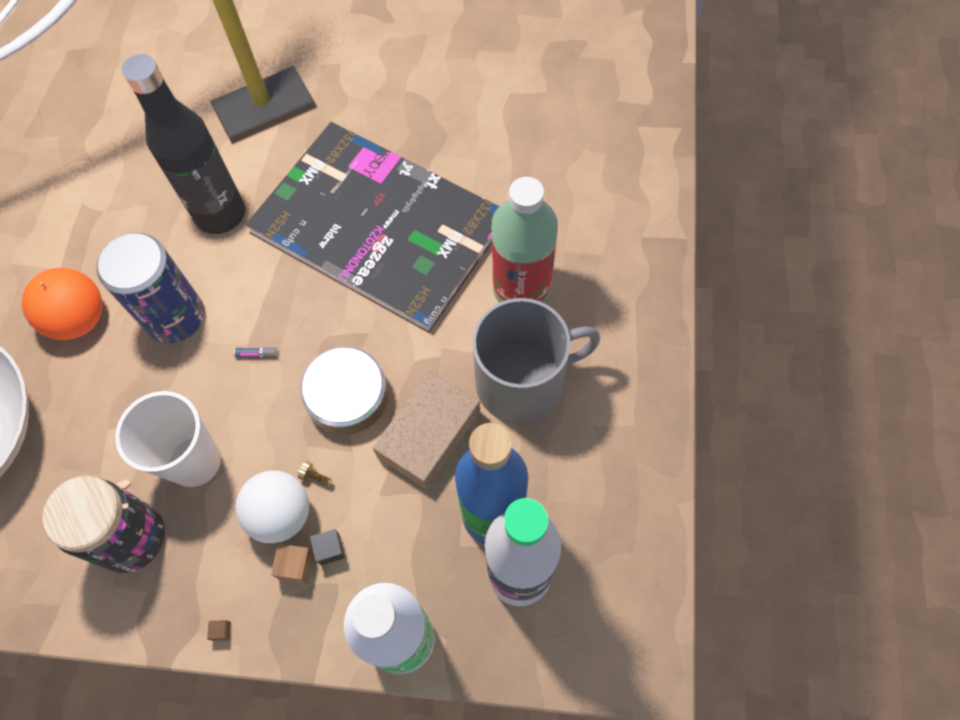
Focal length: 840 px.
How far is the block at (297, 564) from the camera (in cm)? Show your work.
Actual span: about 3.4 cm
Opposite edges: (274, 560), (311, 567)
Span in the image = sqrt((311 - 274)^2 + (567 - 560)^2) = 38 px
Depth = focal length * actual span / span in the image = 840 * 3.4 / 38 = 75.2 cm
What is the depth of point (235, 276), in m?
0.925
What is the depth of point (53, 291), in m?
0.845
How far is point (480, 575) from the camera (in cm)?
79.4
